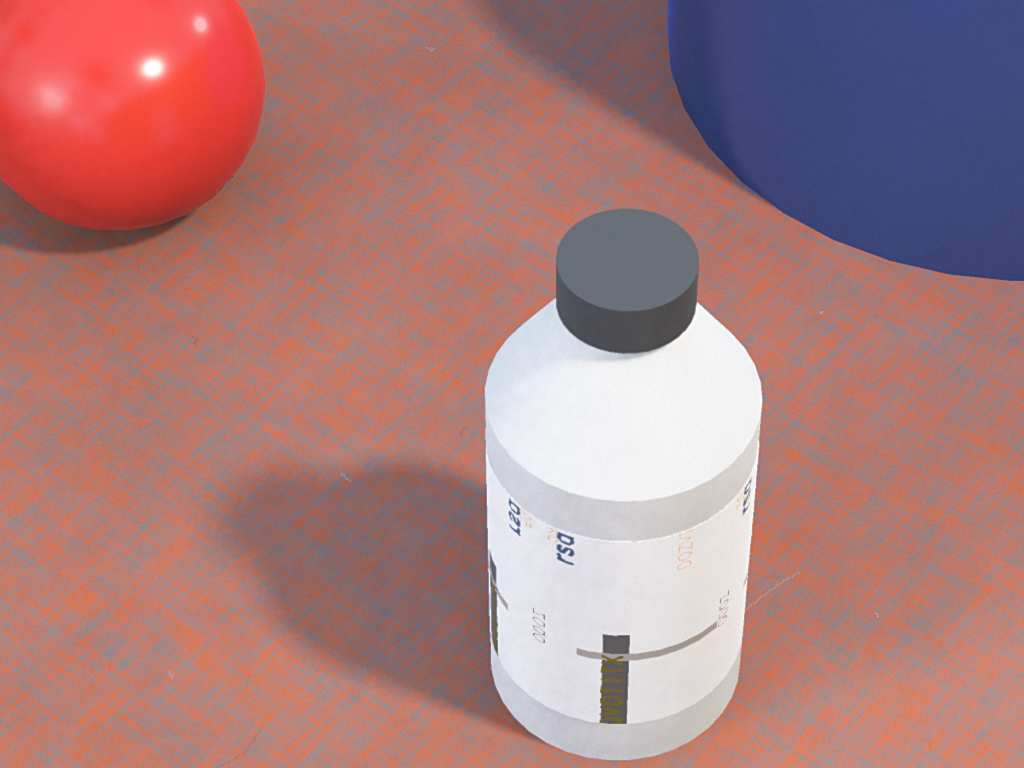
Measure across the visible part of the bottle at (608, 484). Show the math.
Physical span ≈ 6.0 cm
Edges: (487, 484), (755, 484)
Apparent span = 755 - 487 = 268 px
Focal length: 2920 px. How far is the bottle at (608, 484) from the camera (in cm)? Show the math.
Distance from the camera = focal length * physical span / apparent span = 2920 * 6.0 / 268 = 65.4 cm
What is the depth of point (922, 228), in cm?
79.0
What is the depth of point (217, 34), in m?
0.775
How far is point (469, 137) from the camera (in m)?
0.838
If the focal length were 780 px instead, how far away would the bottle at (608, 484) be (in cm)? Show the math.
Distance from the camera = focal length * physical span / apparent span = 780 * 6.0 / 268 = 17.5 cm
